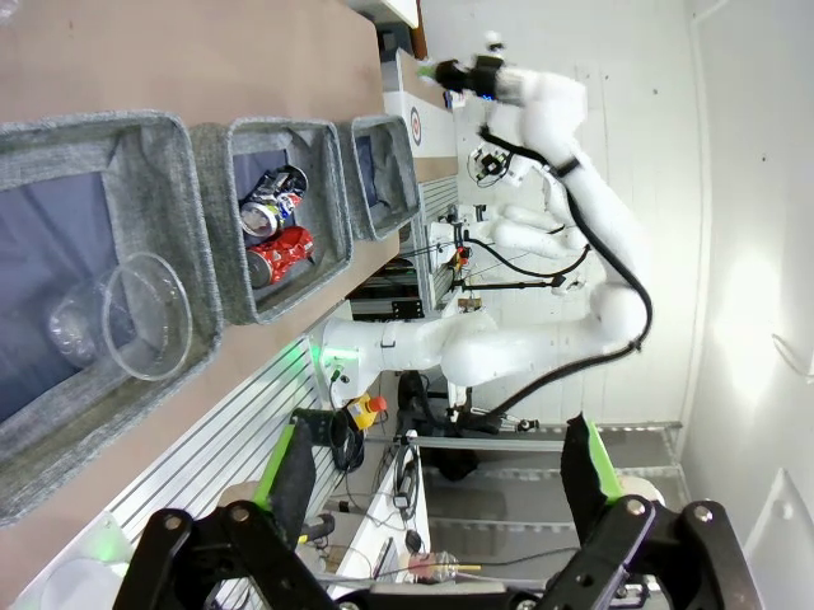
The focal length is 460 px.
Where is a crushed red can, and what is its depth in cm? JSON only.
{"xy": [270, 259], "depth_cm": 53.4}
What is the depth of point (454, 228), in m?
2.18
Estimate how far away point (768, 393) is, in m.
2.23
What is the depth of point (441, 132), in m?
2.53
